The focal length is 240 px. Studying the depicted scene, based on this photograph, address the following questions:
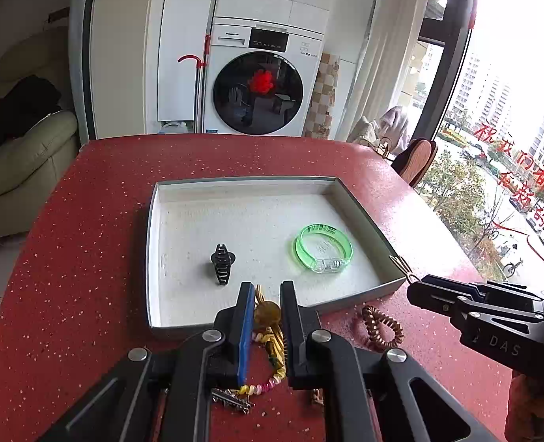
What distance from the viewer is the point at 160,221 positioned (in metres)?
0.300

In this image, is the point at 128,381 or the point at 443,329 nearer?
the point at 128,381

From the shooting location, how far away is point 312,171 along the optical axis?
47.4 centimetres

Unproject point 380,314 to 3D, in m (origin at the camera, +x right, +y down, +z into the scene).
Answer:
(0.124, 0.106, 0.244)

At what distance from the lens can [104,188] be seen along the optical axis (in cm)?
33.4

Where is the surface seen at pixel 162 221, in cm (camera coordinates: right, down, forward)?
(-14.5, 0.0, 30.1)

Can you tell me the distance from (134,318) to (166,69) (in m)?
1.268

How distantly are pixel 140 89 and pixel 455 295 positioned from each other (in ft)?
3.685

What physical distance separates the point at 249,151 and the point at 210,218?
22.4 cm

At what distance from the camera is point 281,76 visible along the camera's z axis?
1141 millimetres

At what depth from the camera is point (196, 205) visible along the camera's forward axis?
0.333 meters

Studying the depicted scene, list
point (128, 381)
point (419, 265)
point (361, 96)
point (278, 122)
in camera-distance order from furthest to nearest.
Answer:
point (278, 122)
point (361, 96)
point (419, 265)
point (128, 381)

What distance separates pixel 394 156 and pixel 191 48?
3.648ft

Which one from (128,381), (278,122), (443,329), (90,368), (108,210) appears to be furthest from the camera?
(278,122)

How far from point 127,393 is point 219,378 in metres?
0.028

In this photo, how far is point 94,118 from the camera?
0.808m

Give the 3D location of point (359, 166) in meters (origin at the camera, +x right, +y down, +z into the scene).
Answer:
(0.207, -0.130, 0.541)

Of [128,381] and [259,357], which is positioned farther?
[259,357]

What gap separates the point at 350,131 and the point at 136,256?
1319mm

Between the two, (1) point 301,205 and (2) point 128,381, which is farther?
(1) point 301,205

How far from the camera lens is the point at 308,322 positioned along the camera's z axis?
86 millimetres

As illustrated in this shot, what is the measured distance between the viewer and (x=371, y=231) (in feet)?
1.077

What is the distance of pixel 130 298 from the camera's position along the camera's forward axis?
0.215 meters
